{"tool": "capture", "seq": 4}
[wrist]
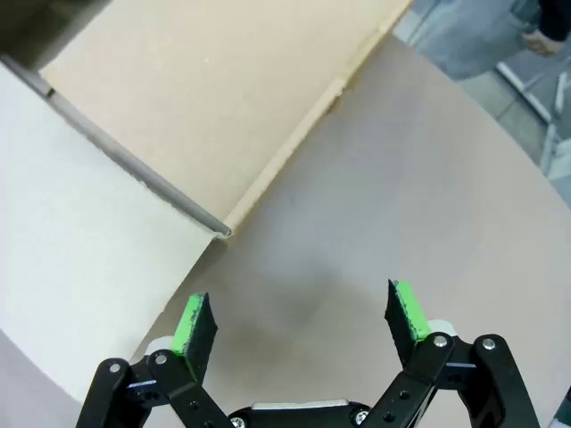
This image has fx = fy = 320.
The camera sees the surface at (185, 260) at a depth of 13.9 centimetres.
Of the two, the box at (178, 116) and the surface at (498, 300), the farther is the surface at (498, 300).
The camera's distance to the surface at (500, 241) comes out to 27.7 centimetres.
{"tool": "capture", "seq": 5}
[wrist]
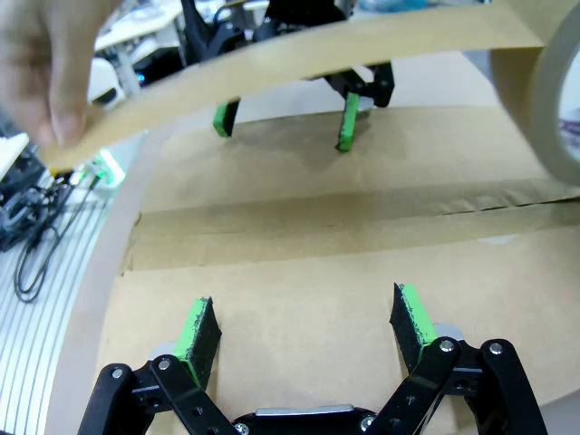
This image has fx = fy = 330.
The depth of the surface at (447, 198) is 18.9 centimetres.
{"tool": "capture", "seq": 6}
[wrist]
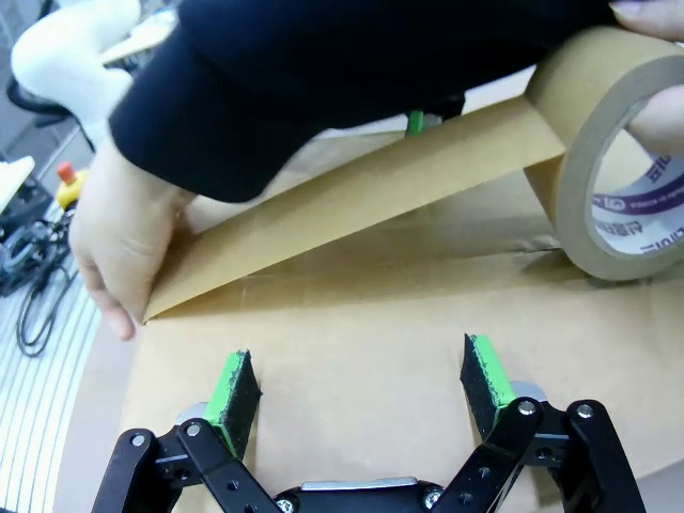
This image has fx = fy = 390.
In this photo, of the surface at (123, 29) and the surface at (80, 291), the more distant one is the surface at (80, 291).
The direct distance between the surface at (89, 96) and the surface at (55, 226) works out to 31.3 centimetres.
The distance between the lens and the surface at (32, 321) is 52.5 centimetres.
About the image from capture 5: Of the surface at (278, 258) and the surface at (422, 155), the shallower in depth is the surface at (278, 258).
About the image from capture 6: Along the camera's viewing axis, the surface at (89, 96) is 44.1 centimetres out.
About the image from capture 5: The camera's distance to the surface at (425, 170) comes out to 20.7 centimetres.
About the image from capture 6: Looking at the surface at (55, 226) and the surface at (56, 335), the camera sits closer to the surface at (56, 335).
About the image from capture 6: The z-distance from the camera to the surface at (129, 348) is 30.2 centimetres.
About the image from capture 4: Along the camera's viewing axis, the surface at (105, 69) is 11.9 centimetres out.
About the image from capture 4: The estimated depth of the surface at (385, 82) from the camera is 27.8 centimetres.
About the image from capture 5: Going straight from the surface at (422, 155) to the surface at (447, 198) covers 4.3 centimetres.
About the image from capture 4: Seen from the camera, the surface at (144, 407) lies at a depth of 9.3 centimetres.
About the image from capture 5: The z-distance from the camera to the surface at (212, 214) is 20.6 centimetres.
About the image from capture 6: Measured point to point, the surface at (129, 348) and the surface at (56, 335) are 34.2 centimetres apart.
